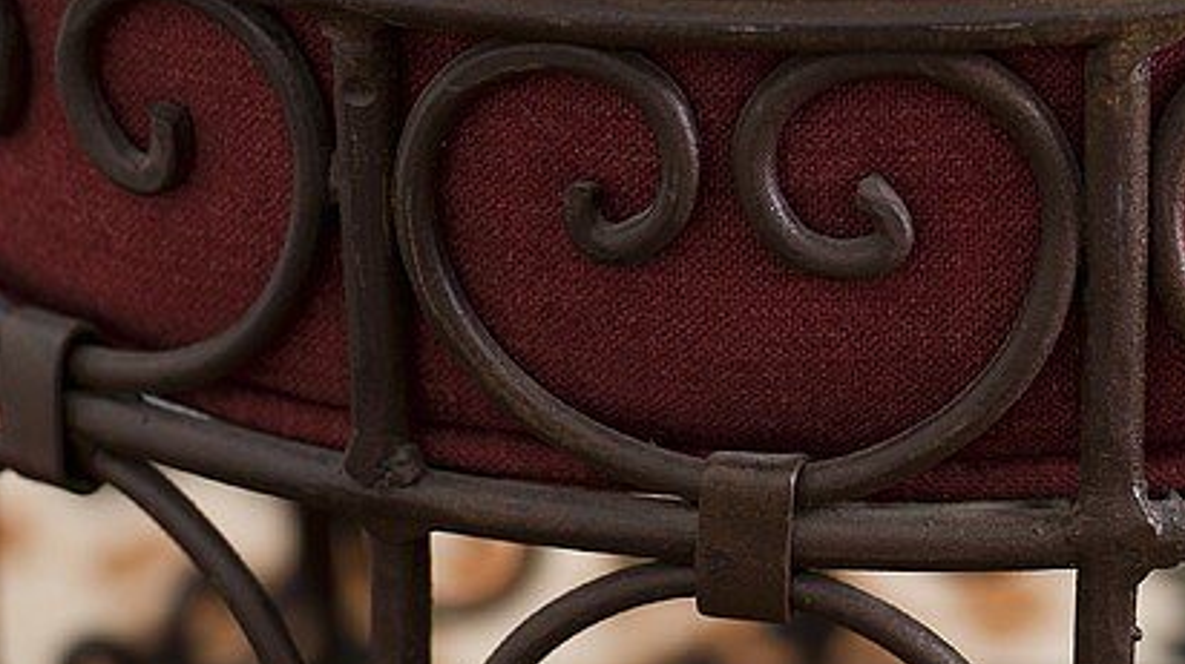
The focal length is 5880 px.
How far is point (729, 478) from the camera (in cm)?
83.5
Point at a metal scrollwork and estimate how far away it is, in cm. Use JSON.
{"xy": [763, 219], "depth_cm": 82.7}
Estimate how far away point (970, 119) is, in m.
0.83
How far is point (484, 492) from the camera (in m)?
0.85
